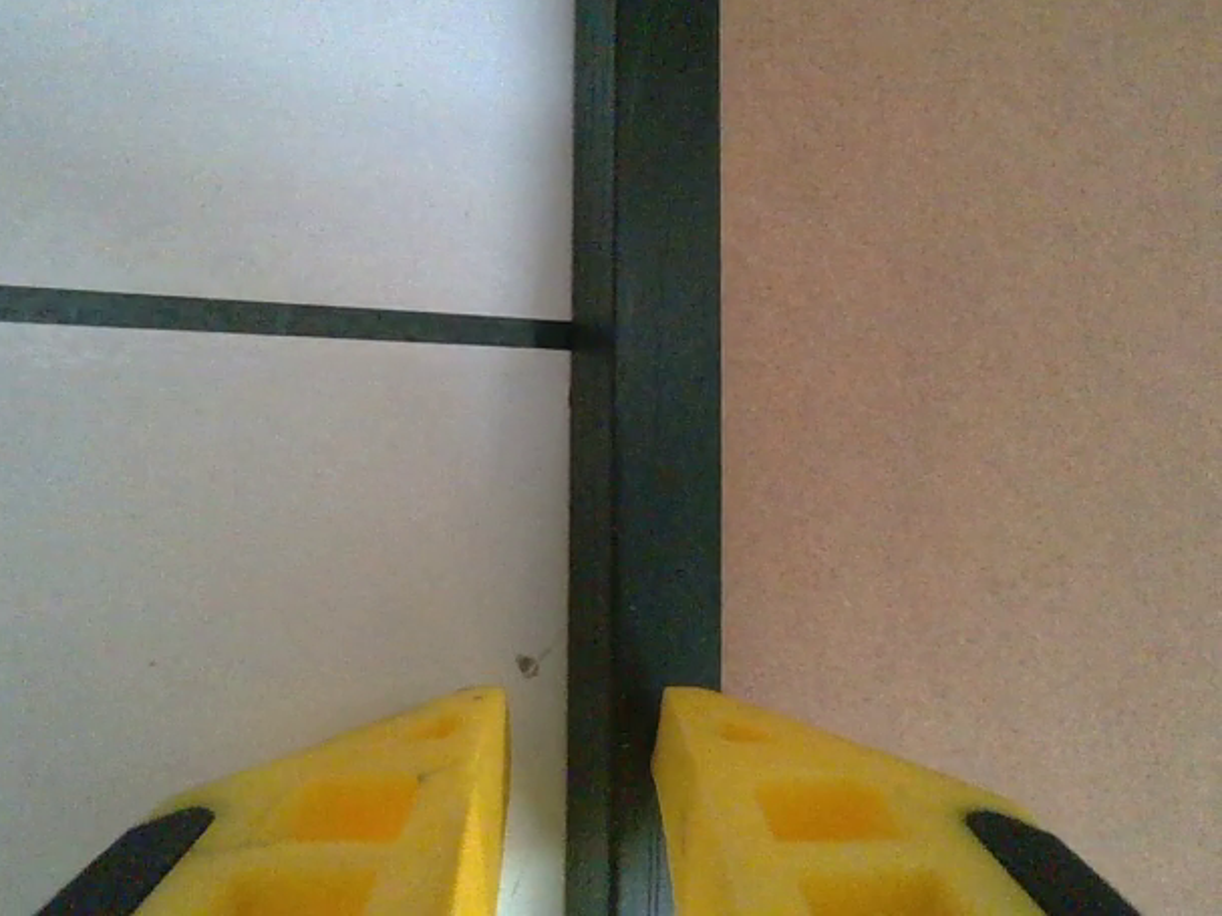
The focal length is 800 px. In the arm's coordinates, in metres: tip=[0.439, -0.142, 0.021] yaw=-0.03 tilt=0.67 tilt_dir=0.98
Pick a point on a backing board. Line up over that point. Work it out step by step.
Backing board: at (961, 393)
Spot straight below the gripper: (581, 724)
Gap right in the image ≈ 0.073 m
Gap up in the image ≈ 0.045 m
Image right, in the arm's axes = (cos(yaw), sin(yaw)) = (cos(-0.03), sin(-0.03)) = (1.000, -0.030)
Image up, in the arm's axes = (-sin(yaw), cos(yaw)) = (0.030, 1.000)
Move = gap right × image right + gap up × image up = 0.073 × (1.000, -0.030) + 0.045 × (0.030, 1.000) = (0.074, 0.043) m
Target = tip + move = (0.439, -0.142) + (0.074, 0.043) = (0.513, -0.099) m
Length of the move = √(0.074² + 0.043²) = 0.086 m
Lined up to begin with (within 0.02 m)? 0.086 ≥ 0.02, so no
